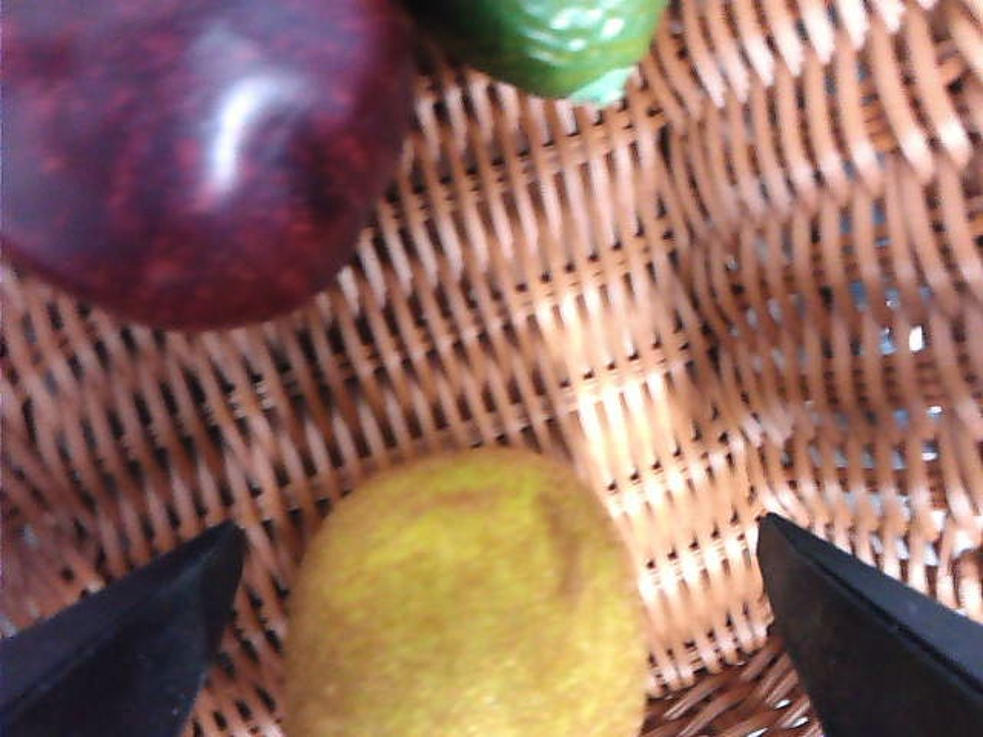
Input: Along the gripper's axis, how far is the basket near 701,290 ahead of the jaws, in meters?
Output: 0.034 m
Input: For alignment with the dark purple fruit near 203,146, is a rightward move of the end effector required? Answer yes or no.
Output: No
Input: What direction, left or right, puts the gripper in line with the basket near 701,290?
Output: Right
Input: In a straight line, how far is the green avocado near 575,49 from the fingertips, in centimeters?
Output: 7.9 cm
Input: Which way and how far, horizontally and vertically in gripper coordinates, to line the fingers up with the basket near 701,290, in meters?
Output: Right 0.039 m and up 0.036 m
